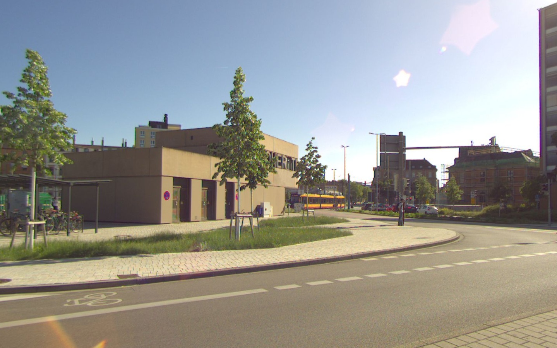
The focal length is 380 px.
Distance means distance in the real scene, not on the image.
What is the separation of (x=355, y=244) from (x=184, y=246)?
526 centimetres

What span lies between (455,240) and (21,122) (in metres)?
14.6

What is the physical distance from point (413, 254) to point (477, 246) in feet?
9.84

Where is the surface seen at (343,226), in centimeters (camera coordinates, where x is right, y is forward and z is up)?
(362, 2107, -281)

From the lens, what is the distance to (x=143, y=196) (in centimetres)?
2372

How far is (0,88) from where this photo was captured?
11.0 meters

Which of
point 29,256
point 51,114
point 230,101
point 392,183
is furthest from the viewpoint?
point 392,183

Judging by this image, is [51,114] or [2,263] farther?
[51,114]

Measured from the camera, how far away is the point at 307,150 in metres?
26.9

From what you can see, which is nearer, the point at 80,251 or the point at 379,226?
the point at 80,251

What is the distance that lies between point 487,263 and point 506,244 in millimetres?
4746

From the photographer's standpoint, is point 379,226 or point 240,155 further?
point 379,226

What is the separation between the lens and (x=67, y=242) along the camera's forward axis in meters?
11.5

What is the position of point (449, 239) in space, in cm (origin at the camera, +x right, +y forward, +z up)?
(644, 1416, -238)

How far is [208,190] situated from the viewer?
2832 centimetres

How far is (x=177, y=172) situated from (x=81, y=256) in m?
15.1

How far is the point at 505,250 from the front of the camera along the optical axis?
10689 mm

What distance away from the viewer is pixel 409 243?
40.3ft

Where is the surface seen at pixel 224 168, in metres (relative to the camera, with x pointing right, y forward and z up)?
(-1.90, 13.48, 0.19)

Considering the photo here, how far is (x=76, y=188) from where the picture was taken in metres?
26.3

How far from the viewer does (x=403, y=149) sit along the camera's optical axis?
2672 cm

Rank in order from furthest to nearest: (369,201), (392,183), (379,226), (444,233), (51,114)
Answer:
(369,201) > (392,183) > (379,226) > (444,233) > (51,114)

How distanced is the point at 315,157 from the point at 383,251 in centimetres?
1683
